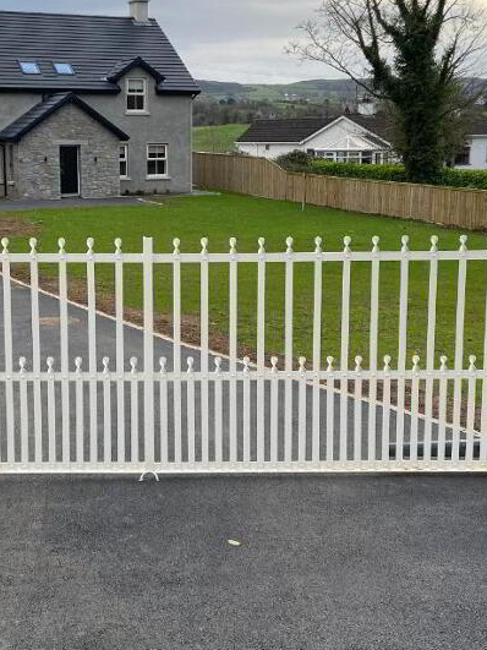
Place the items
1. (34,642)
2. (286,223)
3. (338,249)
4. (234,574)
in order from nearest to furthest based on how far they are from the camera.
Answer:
(34,642) < (234,574) < (338,249) < (286,223)

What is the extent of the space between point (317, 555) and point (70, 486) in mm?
1890

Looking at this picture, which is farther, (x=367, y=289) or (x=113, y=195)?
(x=113, y=195)

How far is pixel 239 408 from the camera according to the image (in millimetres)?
9349

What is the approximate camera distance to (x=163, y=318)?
13966 mm

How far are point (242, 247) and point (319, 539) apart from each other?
62.4 feet

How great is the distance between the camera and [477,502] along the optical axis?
649 cm

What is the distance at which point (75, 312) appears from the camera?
13.6 m

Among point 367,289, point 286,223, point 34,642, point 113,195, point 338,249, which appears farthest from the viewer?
point 113,195

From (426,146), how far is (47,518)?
33758 mm

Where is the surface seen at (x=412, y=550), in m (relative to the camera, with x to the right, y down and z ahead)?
(0.97, 1.30, 5.68)

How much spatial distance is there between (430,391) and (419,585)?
1.62 metres

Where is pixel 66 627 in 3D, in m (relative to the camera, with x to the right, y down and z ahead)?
(-0.86, 1.46, 4.59)

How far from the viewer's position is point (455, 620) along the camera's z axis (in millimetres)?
4854

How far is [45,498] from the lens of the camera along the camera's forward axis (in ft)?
20.6

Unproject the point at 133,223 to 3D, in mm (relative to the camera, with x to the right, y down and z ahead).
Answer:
(-3361, -3115, 29095)

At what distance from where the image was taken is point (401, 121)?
1516 inches

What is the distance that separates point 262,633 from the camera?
463cm

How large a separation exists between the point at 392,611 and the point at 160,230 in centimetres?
2279

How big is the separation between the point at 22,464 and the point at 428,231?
23432 millimetres

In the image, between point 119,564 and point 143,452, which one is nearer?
point 119,564

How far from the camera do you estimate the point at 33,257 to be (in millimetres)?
6154

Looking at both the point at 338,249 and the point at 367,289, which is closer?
the point at 367,289
